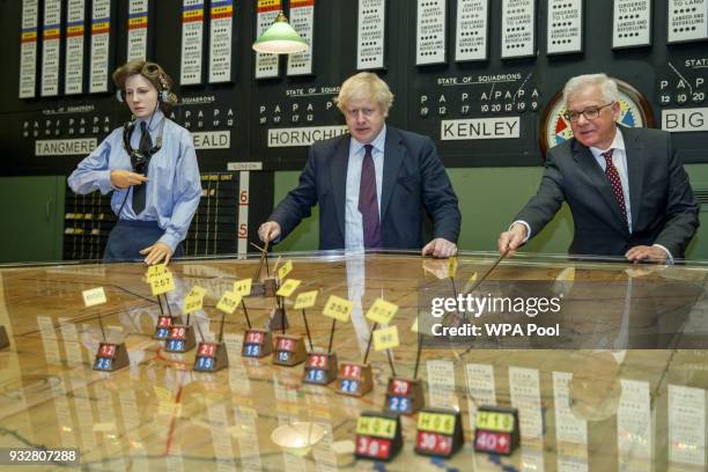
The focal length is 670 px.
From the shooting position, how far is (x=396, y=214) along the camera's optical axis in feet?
8.22

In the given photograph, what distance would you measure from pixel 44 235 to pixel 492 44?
303 centimetres

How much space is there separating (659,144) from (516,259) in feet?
2.06

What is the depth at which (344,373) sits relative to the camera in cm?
83

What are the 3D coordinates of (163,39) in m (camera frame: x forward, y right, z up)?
(4.03, -1.14, 1.17)

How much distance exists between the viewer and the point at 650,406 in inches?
28.4

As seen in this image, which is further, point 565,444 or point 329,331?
point 329,331

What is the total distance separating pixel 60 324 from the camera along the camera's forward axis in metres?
1.23

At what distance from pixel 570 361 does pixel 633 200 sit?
1429 mm

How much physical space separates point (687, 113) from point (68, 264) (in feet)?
8.13

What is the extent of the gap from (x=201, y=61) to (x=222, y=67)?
6.2 inches

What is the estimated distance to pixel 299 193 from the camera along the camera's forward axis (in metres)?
2.67

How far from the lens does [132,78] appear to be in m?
2.22

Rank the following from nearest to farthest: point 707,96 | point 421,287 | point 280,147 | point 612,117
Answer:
1. point 421,287
2. point 612,117
3. point 707,96
4. point 280,147

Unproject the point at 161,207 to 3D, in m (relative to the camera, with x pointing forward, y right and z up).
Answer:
(2.25, -0.64, 0.09)

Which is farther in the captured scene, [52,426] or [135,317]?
[135,317]

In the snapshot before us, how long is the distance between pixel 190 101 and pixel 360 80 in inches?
71.2

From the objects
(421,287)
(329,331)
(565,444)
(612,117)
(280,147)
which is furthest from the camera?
(280,147)

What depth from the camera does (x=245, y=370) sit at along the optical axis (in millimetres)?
920

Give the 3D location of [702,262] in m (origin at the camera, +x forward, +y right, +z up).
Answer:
(2.00, 1.04, -0.08)

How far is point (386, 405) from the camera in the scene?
29.2 inches

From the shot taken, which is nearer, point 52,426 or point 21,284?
point 52,426

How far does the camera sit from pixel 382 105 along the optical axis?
2477 mm
